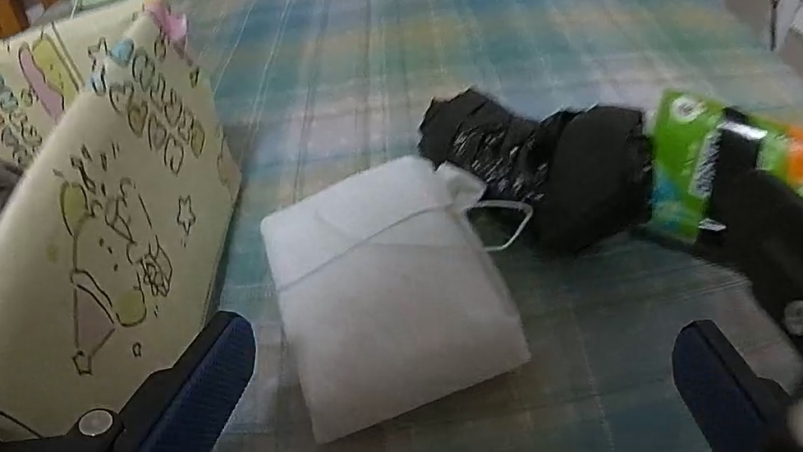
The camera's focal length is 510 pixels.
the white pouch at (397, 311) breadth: 7.0cm.
